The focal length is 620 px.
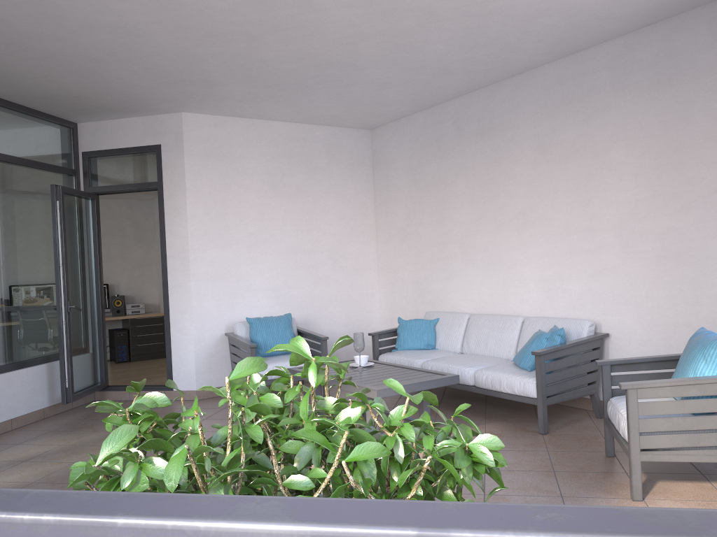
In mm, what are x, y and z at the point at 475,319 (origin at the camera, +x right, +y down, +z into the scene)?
(1093, 476, 5820)

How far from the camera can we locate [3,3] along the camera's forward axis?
11.9 ft

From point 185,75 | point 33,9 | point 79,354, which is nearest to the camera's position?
point 33,9

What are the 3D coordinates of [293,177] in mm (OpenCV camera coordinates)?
(-726, -1006, 6889)

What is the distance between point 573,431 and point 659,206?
5.71ft

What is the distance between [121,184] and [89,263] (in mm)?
876

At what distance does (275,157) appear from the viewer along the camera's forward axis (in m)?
6.78

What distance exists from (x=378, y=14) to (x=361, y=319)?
13.1 feet

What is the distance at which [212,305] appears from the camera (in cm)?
635

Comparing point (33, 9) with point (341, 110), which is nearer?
point (33, 9)

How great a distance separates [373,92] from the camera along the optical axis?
587 centimetres

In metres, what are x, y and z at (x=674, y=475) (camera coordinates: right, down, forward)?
(1.78, 1.17, 3.49)

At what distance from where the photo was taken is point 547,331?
5061 millimetres

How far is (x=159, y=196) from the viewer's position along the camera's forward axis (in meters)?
6.29

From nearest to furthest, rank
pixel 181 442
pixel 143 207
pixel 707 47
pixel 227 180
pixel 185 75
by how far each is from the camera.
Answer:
1. pixel 181 442
2. pixel 707 47
3. pixel 185 75
4. pixel 227 180
5. pixel 143 207

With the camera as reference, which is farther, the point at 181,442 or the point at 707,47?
the point at 707,47

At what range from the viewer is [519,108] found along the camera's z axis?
553cm

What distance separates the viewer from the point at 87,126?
6448 millimetres

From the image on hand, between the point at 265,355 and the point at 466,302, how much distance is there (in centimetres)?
207

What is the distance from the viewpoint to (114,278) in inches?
411

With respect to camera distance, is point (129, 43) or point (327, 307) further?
point (327, 307)

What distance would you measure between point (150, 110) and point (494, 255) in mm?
3626

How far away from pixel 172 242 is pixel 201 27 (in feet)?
8.75
